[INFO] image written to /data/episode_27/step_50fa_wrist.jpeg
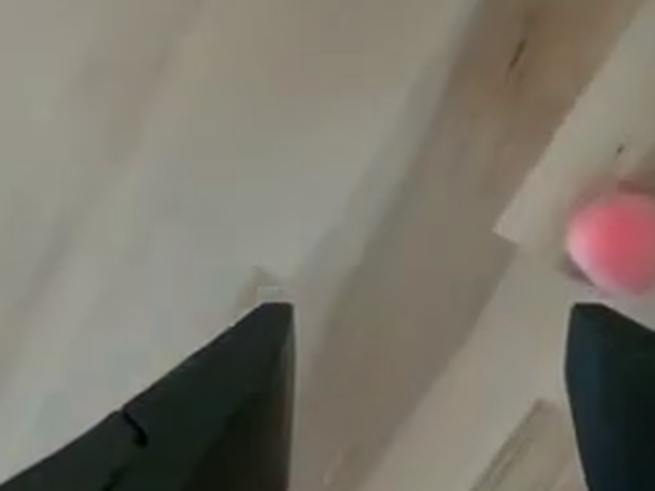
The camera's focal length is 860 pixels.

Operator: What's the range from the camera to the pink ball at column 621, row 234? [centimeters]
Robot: 25.2 cm, roughly.
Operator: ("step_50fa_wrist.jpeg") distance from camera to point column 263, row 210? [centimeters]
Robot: 27.0 cm or so.
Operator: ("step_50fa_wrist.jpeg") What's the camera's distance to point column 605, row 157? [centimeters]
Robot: Roughly 25.3 cm.
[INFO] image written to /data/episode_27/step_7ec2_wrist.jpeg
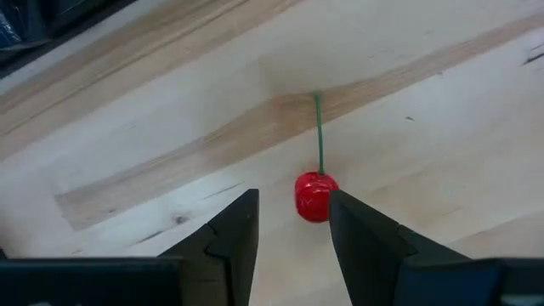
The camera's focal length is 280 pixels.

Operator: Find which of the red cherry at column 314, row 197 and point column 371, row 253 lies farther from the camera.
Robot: The red cherry at column 314, row 197 is farther.
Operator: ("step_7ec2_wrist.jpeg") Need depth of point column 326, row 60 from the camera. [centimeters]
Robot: Looks like 13.7 cm.
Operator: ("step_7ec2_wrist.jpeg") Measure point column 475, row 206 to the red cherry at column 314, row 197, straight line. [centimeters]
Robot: Close to 9.1 cm.
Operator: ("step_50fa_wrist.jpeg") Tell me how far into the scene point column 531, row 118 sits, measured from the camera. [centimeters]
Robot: It's about 25.1 cm away.
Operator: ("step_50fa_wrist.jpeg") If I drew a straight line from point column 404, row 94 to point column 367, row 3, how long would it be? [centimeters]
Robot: About 2.8 cm.
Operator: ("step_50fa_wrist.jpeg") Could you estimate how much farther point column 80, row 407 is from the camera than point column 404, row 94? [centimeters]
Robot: 4.3 cm more distance.
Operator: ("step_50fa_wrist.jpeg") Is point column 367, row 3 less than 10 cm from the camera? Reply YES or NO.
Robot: NO
